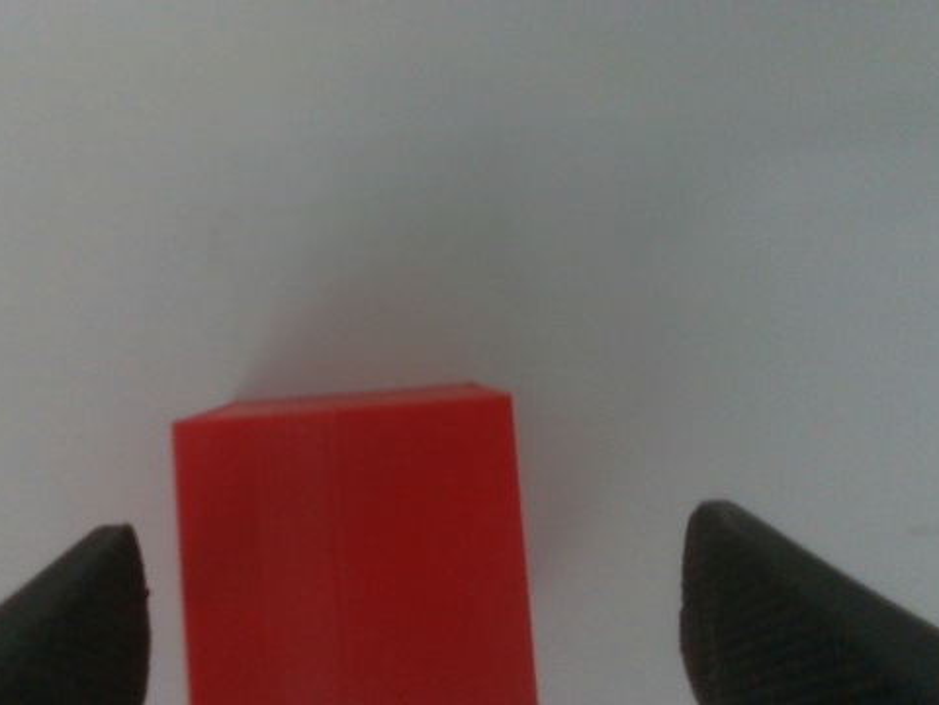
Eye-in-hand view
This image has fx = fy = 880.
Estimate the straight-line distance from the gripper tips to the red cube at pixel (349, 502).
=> About 2.3 cm straight-line.
